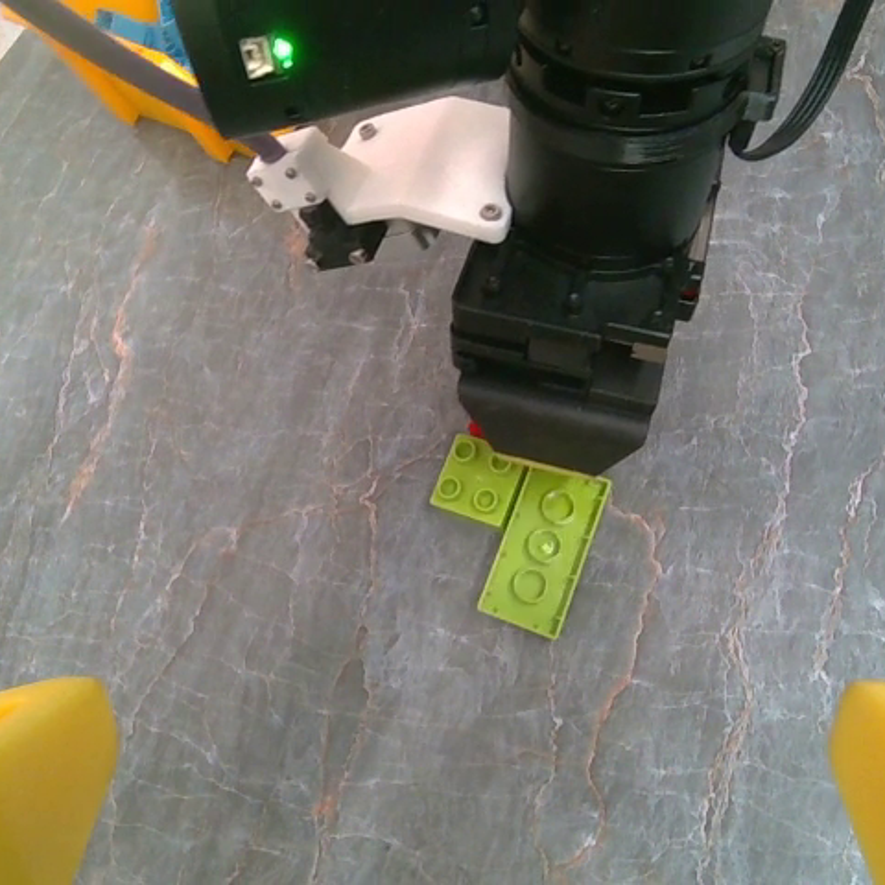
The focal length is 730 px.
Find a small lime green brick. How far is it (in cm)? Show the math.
Pixel: (480, 480)
Opposite edges: (442, 467), (515, 494)
Apparent size = √((515 − 442)² + (494 − 467)²) = 78 px
Actual size ≈ 3.3 cm
Depth = focal length × actual size ÷ apparent size = 730 × 3.3 ÷ 78 = 30.9 cm
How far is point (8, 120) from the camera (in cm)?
50.5
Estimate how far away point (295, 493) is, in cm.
33.3
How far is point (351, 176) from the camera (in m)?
0.209
